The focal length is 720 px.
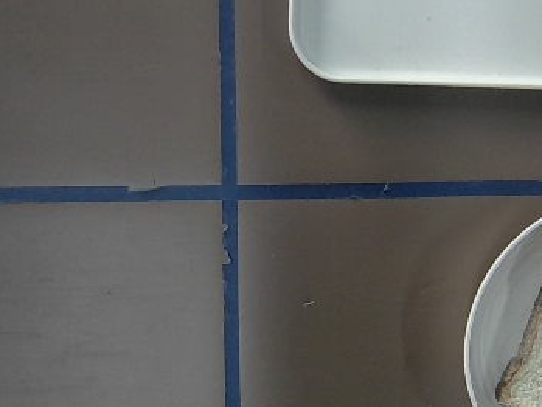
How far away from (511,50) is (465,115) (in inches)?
1.92

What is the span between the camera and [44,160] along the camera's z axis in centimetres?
46.1

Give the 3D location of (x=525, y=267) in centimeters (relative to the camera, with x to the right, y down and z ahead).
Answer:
(16.4, 4.1, 45.8)

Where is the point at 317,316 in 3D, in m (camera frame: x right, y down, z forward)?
(0.031, 0.074, 0.469)

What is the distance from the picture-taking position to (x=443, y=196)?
0.46 meters

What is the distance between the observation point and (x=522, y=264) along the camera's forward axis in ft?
1.50

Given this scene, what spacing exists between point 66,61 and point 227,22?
10.3 cm

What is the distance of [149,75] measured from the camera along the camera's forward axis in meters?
0.46

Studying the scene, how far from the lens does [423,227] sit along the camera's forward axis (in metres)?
0.47

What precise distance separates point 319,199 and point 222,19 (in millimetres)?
127

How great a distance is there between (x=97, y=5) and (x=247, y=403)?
0.27 meters

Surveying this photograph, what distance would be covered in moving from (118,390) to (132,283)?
0.07 metres

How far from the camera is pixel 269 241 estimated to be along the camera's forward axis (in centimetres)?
46.6

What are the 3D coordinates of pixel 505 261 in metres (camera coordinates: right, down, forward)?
(0.146, 0.036, 0.442)

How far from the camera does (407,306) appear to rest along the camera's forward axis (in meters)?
0.47

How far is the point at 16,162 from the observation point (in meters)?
0.46

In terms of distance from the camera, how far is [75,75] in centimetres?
45.7

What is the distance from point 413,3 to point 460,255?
0.16 metres
